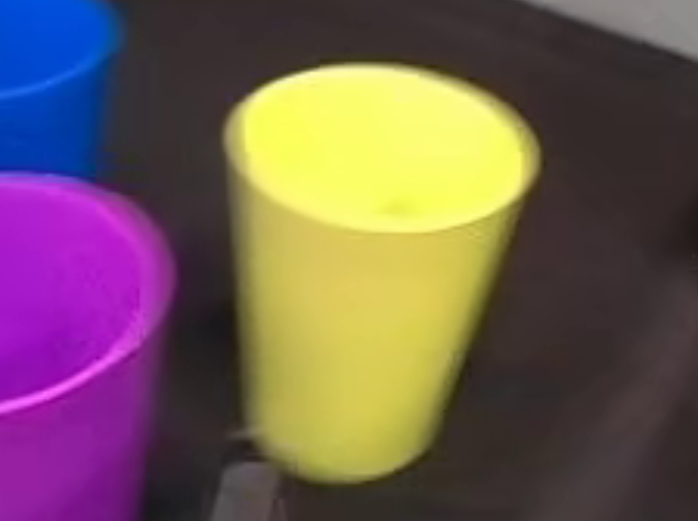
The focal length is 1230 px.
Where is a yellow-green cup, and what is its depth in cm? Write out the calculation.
Position in the image: (376, 178)
Edge pixels: (383, 66), (383, 472)
Span in the image = 472 - 66 = 406 px
Actual span ≈ 9.5 cm
Depth = focal length * actual span / span in the image = 1230 * 9.5 / 406 = 28.8 cm
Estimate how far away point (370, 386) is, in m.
0.27
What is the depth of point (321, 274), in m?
0.25
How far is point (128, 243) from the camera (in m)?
0.23
